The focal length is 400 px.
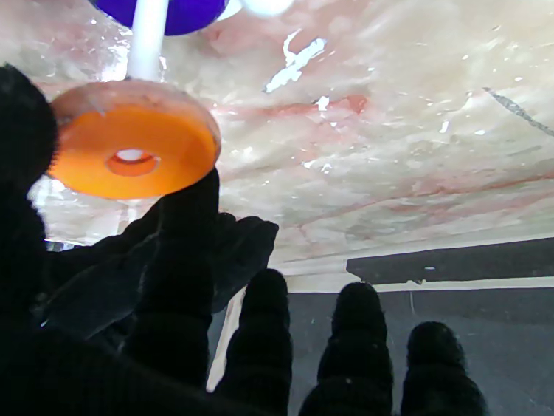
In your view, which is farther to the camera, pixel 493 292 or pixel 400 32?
pixel 493 292

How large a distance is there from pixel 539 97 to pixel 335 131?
4.57 inches

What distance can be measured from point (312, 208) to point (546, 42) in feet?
0.82

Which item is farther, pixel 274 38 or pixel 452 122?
pixel 452 122

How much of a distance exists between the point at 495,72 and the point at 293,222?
0.905ft

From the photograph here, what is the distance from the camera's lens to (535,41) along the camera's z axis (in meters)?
0.21

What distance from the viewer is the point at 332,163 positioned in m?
0.33

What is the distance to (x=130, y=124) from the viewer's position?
9.6cm

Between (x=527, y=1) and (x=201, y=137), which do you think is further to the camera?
(x=527, y=1)

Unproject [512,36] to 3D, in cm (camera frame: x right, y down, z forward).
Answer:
(10.9, -8.0, 20.4)

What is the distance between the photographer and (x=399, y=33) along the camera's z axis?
19.6 centimetres

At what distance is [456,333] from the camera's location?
54.0cm

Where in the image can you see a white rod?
(147, 21)

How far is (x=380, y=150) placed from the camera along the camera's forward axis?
0.31 m

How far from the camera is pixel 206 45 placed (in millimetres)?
197

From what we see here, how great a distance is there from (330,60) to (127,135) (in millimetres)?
141

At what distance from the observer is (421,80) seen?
23.1 cm

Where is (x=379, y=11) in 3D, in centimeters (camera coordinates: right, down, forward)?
(4.3, -8.5, 18.3)
